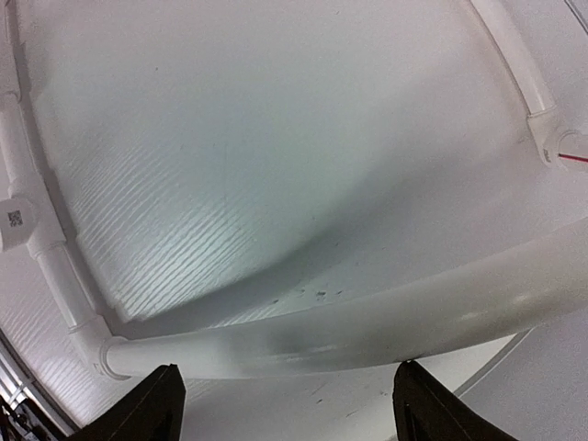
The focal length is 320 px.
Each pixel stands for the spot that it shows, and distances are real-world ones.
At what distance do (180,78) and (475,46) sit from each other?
23.4 centimetres

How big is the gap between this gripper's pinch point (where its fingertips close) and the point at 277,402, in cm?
16.5

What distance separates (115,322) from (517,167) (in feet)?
1.15

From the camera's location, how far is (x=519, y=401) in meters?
0.20

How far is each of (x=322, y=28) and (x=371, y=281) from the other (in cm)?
18.7

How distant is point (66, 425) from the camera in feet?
0.76

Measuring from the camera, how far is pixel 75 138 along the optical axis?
0.21 meters

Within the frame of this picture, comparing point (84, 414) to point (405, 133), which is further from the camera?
point (84, 414)

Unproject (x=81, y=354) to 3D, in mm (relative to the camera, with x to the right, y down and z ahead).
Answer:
(-166, 107, 203)

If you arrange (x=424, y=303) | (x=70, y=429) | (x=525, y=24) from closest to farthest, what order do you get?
(x=424, y=303), (x=525, y=24), (x=70, y=429)

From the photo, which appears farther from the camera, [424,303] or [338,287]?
[338,287]

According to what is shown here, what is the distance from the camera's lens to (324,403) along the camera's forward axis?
22.7 centimetres

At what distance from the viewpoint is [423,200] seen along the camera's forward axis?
211 millimetres

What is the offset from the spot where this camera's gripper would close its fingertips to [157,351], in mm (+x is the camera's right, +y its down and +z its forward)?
(-75, 22, 64)

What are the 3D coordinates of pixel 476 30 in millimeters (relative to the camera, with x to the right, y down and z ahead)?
(157, -158, 198)

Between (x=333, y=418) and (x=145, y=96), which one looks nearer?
(x=145, y=96)

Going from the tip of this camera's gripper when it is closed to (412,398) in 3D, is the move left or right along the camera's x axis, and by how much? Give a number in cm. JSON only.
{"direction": "right", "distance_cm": 3.7}

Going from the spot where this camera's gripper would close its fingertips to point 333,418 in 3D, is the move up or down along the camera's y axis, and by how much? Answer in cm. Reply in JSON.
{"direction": "down", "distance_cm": 11.4}

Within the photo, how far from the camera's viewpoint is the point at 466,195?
21.0 cm

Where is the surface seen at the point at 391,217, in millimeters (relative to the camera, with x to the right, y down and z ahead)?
(73, -3, 213)

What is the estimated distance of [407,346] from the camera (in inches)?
3.52

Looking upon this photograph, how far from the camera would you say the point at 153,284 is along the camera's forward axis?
0.724 ft

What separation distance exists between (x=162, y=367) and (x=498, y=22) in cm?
32.1

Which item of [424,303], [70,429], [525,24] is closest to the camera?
[424,303]

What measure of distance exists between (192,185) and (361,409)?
0.22m

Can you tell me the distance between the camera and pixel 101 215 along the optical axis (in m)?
0.22

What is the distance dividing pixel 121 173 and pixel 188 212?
6.3 cm
